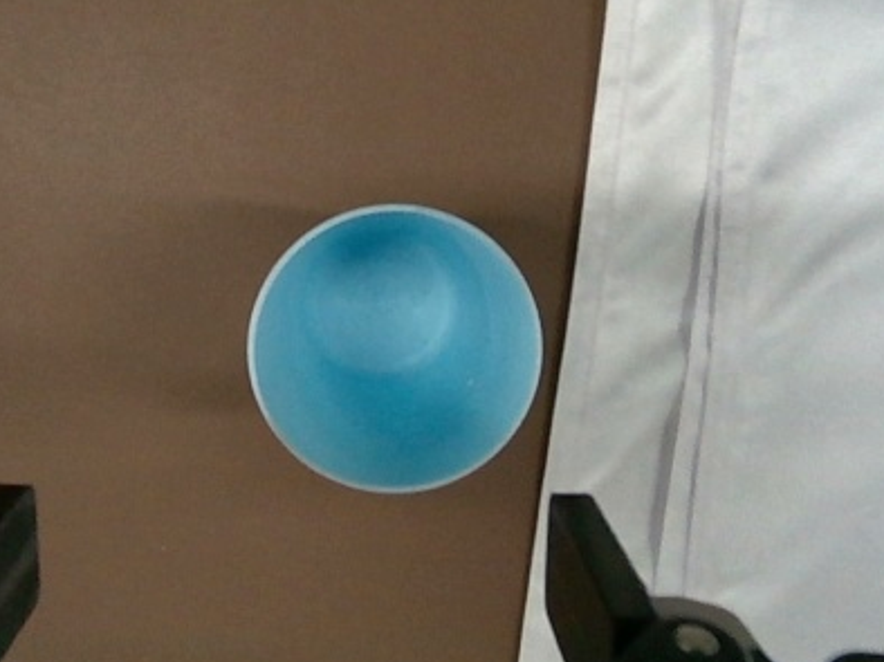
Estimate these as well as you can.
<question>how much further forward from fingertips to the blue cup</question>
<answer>about 5.7 inches</answer>
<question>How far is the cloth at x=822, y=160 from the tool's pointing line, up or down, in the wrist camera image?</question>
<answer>up by 2.5 inches</answer>
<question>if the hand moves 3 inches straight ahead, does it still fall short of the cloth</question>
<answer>yes</answer>
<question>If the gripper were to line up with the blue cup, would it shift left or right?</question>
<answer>right</answer>
